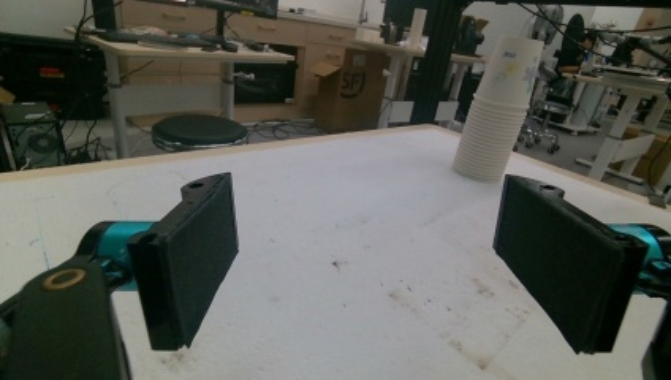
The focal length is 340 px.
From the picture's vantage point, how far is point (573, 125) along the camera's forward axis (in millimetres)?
3701

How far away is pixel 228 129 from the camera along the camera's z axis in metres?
1.217

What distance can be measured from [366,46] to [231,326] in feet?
8.210

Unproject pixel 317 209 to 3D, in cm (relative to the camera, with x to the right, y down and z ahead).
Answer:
(-1.9, 2.0, 34.6)

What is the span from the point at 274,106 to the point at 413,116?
1586mm

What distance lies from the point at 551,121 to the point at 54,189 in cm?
437.0

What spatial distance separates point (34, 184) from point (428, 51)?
4.842ft

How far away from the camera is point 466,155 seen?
48.5cm

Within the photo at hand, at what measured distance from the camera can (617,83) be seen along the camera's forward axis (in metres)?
1.694

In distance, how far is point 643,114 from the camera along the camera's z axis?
10.133 ft

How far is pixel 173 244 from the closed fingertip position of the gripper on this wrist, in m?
0.063

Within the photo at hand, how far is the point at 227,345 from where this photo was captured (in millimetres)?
191

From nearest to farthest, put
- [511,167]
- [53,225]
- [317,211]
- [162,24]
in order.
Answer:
1. [53,225]
2. [317,211]
3. [511,167]
4. [162,24]

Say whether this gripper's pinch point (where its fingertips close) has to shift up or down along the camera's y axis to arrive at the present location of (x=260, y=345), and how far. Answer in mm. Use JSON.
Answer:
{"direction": "down", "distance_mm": 81}

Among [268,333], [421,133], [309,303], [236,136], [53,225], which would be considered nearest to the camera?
[268,333]

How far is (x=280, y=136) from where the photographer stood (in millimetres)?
2594

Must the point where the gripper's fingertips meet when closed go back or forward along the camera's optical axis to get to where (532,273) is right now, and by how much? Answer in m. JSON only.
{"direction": "back", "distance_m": 0.025}

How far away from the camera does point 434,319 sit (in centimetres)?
23.2

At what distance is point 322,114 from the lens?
9.358ft

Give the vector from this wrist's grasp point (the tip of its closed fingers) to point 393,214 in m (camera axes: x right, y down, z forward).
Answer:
(0.050, 0.018, 0.245)

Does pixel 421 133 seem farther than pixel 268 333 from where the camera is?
Yes

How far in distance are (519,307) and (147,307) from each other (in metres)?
0.263

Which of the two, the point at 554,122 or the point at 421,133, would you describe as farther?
the point at 554,122

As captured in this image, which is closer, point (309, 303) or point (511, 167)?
point (309, 303)

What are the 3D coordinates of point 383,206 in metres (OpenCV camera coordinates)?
(0.052, 0.018, 0.371)

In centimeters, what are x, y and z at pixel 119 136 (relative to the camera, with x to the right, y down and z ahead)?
(-101.7, -24.8, 160.4)

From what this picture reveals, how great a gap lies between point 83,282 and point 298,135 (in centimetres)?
269.3
